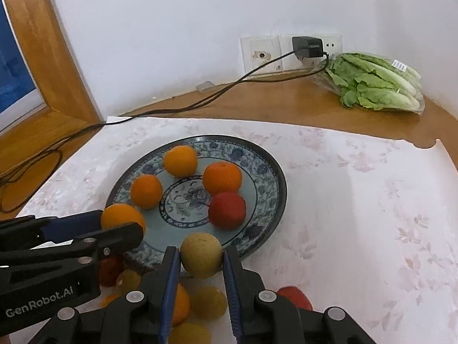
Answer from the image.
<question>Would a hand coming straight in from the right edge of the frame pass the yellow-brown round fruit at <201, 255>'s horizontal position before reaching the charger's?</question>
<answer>no</answer>
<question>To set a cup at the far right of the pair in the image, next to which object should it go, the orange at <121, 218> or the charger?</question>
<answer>the charger</answer>
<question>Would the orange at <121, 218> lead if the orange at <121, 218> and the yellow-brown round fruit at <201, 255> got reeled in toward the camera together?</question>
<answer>no</answer>
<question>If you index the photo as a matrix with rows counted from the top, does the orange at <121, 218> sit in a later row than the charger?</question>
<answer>yes</answer>
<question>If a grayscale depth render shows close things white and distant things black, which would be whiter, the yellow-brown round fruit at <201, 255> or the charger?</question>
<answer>the yellow-brown round fruit</answer>
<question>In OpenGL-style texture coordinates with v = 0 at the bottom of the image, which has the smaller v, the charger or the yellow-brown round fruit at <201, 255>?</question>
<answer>the yellow-brown round fruit</answer>
